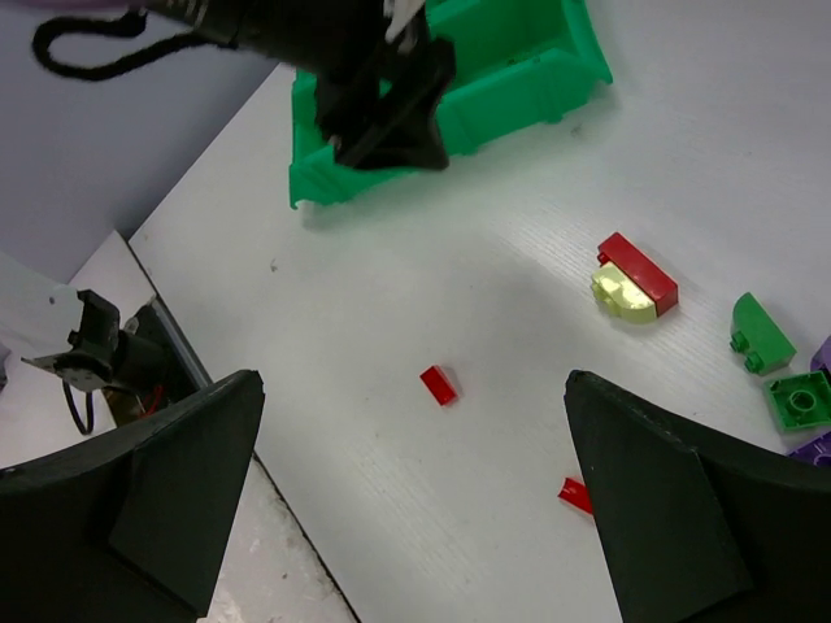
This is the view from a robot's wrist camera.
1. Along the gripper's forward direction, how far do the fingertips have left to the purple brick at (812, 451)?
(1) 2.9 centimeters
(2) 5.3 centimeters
2
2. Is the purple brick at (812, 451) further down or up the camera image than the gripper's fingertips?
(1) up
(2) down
2
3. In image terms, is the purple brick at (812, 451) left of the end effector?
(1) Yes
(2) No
2
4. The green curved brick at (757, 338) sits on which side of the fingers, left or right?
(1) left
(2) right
2
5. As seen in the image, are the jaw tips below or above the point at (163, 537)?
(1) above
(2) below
1
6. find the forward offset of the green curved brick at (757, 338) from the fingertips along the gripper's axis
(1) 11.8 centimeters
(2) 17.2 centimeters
1
